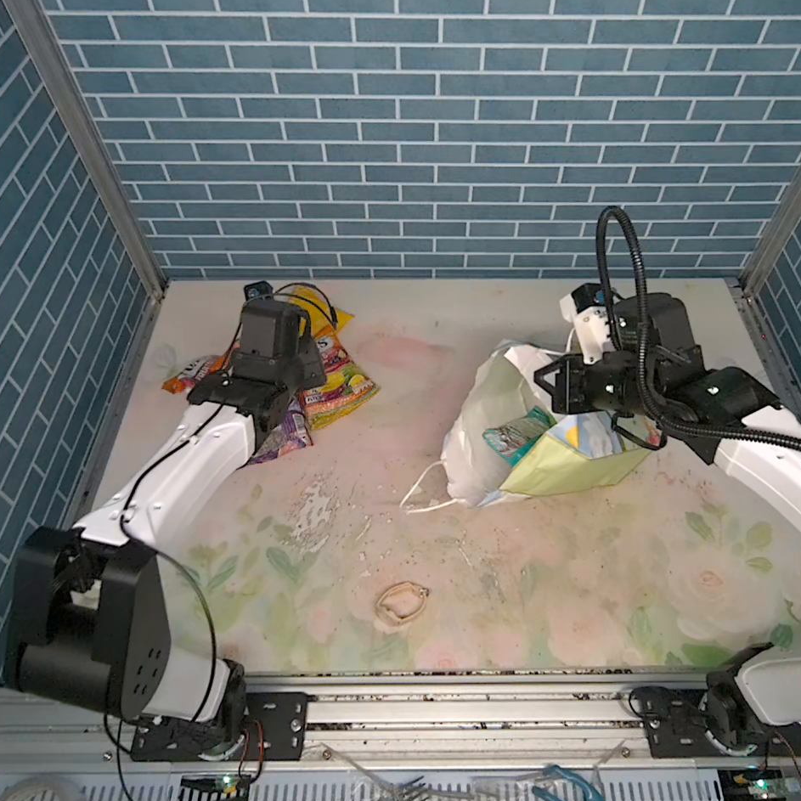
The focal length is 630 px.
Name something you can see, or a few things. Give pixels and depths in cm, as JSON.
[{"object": "beige rubber band", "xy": [388, 618], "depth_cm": 82.0}, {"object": "aluminium base rail", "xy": [393, 719], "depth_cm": 76.9}, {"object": "white corrugated hose", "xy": [61, 791], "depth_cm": 70.4}]
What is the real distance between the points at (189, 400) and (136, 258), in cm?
72.5
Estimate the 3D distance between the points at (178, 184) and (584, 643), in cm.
98.4
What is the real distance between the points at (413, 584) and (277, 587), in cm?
19.1
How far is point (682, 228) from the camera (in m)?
1.18
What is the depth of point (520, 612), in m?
0.84
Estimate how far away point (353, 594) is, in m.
0.86
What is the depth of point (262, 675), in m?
0.81
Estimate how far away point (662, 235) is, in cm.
120.3
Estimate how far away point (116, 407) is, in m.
1.12
